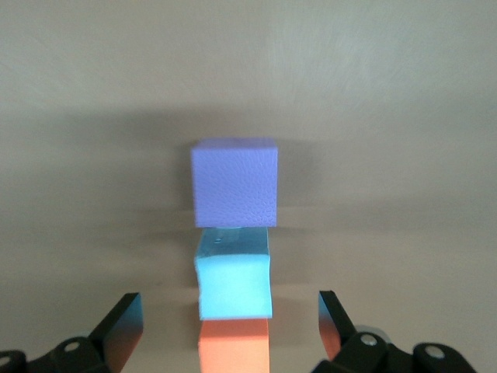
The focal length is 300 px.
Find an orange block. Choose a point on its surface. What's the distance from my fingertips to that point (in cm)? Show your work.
Where the fingertips would meet: at (230, 297), depth: about 16.4 cm
Orange block: at (231, 345), depth: about 26.5 cm
Forward = object depth - fingertip depth = 26.5 - 16.4 = 10.1 cm
Right of the fingertips: about -0.6 cm
Down from the fingertips: about 8.0 cm
Straight-line distance = sqrt(forward^2 + right^2 + down^2) = sqrt(10.1^2 + (-0.6)^2 + 8.0^2) = 12.9 cm
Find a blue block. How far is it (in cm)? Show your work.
Location: (231, 258)
Opposite edges: (231, 228), (234, 317)
Apparent size = sqrt((234 - 231)^2 + (317 - 228)^2) = 89 px
Real size: about 6.6 cm
Distance from the camera = focal length * real size / apparent size = 300 * 6.6 / 89 = 22.2 cm
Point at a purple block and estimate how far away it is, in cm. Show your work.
Location: (234, 170)
Opposite edges: (193, 182), (276, 182)
Apparent size = 276 - 193 = 83 px
Real size: about 5.9 cm
Distance from the camera = focal length * real size / apparent size = 300 * 5.9 / 83 = 21.3 cm
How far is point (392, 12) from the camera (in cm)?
23.2
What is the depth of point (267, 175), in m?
0.214
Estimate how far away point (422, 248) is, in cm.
29.7
